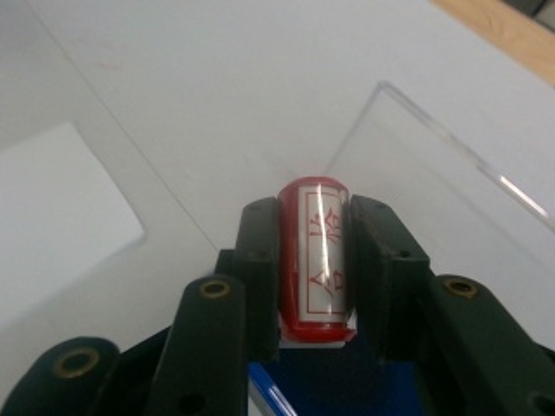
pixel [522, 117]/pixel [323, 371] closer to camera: pixel [323, 371]
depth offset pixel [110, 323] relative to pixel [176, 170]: -1.8 in
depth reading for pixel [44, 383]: 2.1 in
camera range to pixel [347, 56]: 12.1 in
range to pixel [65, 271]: 8.2 in
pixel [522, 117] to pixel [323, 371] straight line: 9.8 in
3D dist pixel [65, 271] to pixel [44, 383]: 7.0 in
